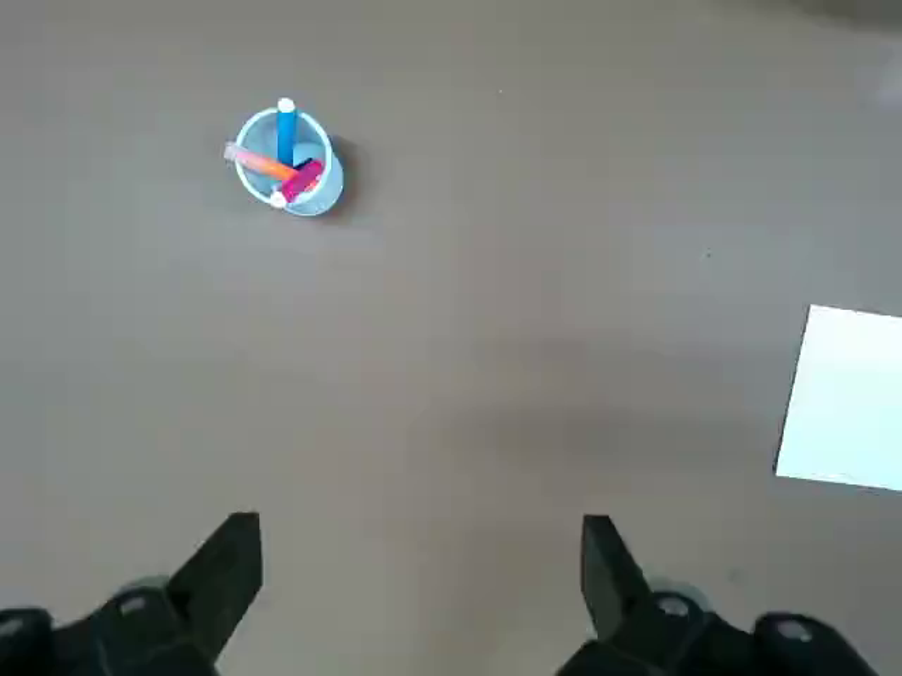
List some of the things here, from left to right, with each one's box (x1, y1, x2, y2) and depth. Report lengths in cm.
- orange marker: [224, 142, 296, 182]; 49.2 cm
- light blue cup: [235, 107, 344, 217]; 52.0 cm
- pink marker: [269, 159, 324, 208]; 52.7 cm
- blue marker: [276, 97, 296, 166]; 46.7 cm
- white paper sheet: [777, 306, 902, 490]; 65.5 cm

